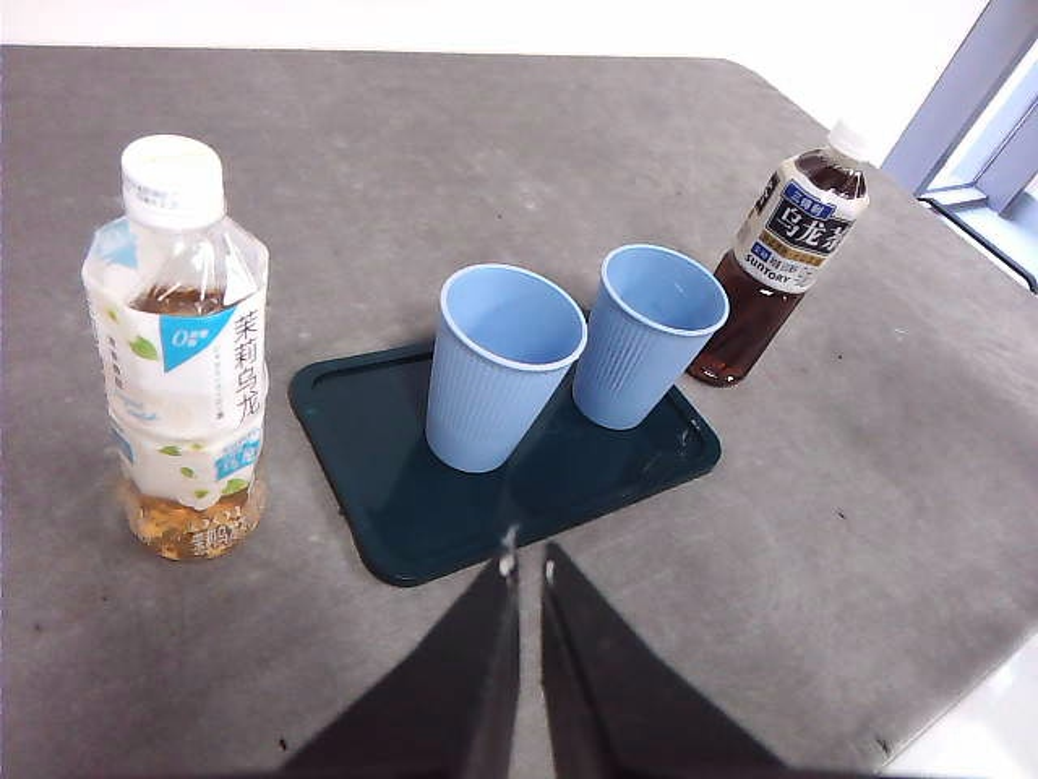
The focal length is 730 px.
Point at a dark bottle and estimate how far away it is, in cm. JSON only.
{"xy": [795, 228], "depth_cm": 46.4}
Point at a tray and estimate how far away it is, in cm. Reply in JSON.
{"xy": [424, 518], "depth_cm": 42.6}
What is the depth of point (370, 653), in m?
0.370
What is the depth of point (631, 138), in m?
0.843
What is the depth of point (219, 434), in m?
0.283
